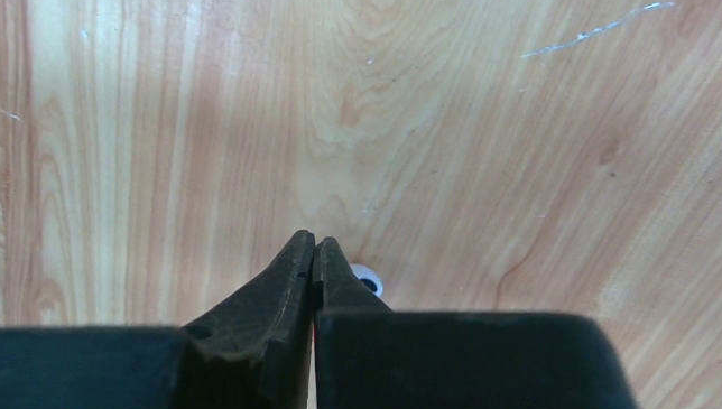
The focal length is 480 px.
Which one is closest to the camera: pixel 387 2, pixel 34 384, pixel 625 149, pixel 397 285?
pixel 34 384

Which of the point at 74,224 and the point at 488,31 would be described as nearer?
the point at 488,31

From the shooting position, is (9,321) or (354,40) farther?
(9,321)

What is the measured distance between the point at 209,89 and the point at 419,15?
6.9 cm

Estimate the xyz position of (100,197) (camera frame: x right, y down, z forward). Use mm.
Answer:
(-93, -2, 167)

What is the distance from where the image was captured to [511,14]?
144mm

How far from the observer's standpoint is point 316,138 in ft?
0.53

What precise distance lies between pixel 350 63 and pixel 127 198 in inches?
3.65

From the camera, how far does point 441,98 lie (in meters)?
0.16

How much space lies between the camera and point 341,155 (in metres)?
0.16

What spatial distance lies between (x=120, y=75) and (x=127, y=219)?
53 millimetres

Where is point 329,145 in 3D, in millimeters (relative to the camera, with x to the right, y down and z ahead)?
(-11, -20, 162)

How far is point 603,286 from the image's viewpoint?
0.20m

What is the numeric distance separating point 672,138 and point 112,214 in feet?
0.65

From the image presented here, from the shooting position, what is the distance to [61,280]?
0.602ft

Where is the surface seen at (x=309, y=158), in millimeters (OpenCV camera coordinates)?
(-18, -16, 164)

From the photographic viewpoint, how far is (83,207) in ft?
0.55

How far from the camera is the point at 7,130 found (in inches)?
6.03

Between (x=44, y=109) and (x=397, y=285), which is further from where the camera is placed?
(x=397, y=285)

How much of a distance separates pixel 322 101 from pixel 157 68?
0.05 m

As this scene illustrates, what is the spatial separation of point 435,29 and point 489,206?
0.217 ft

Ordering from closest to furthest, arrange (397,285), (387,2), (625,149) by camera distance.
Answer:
(387,2) < (625,149) < (397,285)

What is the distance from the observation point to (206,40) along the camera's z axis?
14.3 cm
